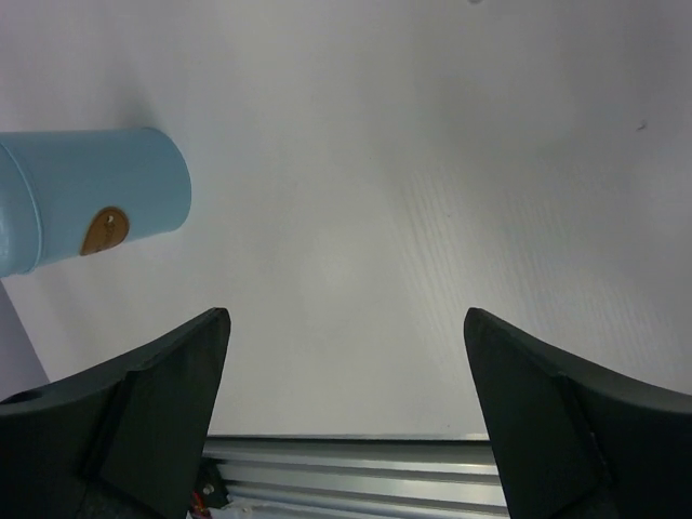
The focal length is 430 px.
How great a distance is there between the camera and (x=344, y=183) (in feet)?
1.05

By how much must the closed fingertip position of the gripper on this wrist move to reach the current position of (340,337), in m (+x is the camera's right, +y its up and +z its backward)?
(-0.007, -0.044, -0.217)

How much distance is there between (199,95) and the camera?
0.36 meters

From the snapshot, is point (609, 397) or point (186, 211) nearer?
point (609, 397)

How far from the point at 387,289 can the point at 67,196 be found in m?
0.25

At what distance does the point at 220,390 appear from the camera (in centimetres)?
47.3

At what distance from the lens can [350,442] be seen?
401 mm

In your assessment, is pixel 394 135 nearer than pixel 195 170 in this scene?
Yes

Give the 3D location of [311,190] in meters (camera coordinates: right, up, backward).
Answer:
(-0.030, 0.058, -0.335)

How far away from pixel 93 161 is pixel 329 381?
271 mm

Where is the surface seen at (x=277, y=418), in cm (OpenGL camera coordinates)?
(-7.6, -16.1, -43.9)

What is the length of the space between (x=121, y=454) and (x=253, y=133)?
0.30 meters

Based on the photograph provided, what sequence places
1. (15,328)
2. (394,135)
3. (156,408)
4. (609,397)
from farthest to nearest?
1. (15,328)
2. (394,135)
3. (156,408)
4. (609,397)

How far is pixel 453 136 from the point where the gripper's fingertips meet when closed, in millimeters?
172

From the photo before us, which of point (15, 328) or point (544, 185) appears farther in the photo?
point (15, 328)

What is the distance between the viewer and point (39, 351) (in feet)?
2.26

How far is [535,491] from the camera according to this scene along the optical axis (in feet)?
0.31

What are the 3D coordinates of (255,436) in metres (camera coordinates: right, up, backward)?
(-0.105, -0.191, -0.469)

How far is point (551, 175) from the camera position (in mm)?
249

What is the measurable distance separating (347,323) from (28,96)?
46.6 cm

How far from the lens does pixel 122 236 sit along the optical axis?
0.36 meters

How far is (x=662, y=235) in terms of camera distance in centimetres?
23.1

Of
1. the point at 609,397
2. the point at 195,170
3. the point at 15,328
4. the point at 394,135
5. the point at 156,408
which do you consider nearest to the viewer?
the point at 609,397

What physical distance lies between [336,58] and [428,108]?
3.00 inches

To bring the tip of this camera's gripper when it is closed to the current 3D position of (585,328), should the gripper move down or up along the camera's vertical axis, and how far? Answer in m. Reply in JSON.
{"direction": "down", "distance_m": 0.021}

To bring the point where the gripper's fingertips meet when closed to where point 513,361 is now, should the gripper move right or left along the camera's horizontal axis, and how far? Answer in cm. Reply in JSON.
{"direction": "right", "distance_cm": 4.3}

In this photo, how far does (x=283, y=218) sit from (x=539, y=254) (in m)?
0.20
